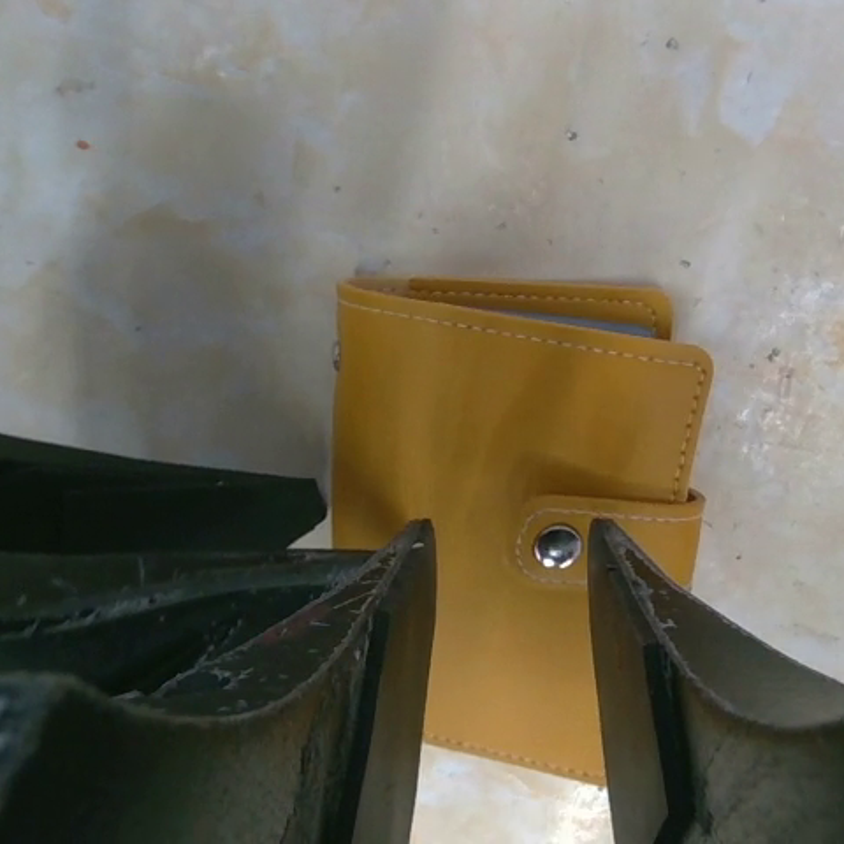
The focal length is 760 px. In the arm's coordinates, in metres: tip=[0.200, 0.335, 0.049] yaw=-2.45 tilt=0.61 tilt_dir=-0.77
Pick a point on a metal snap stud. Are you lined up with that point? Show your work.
Metal snap stud: pixel (560, 544)
Spot straight below the gripper: (516, 512)
Offset right in the picture ≈ 0.010 m
Offset up in the picture ≈ -0.005 m
Picture right, in the arm's axes = (cos(yaw), sin(yaw)) = (cos(-2.45), sin(-2.45)) = (-0.770, -0.638)
Picture up, in the arm's axes = (-sin(yaw), cos(yaw)) = (0.638, -0.770)
Move = offset right · picture right + offset up · picture up = 0.010 · (-0.770, -0.638) + (-0.005) · (0.638, -0.770) = (-0.011, -0.003) m
Target = tip + move = (0.200, 0.335) + (-0.011, -0.003) = (0.189, 0.332) m
Length of the move = √((-0.011)² + (-0.003)²) = 0.011 m
Lined up (within 0.02 m)? 0.011 < 0.02, so yes
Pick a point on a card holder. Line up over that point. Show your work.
Card holder: pixel (523, 391)
Spot straight below the gripper: (516, 512)
Offset right in the picture ≈ 0.002 m
Offset up in the picture ≈ 0.026 m
Picture right, in the arm's axes = (cos(yaw), sin(yaw)) = (cos(-2.45), sin(-2.45)) = (-0.770, -0.638)
Picture up, in the arm's axes = (-sin(yaw), cos(yaw)) = (0.638, -0.770)
Move = offset right · picture right + offset up · picture up = 0.002 · (-0.770, -0.638) + 0.026 · (0.638, -0.770) = (0.015, -0.021) m
Target = tip + move = (0.200, 0.335) + (0.015, -0.021) = (0.215, 0.314) m
Length of the move = √(0.015² + (-0.021)²) = 0.026 m
Already lined up (within 0.02 m)? 0.026 ≥ 0.02, so no
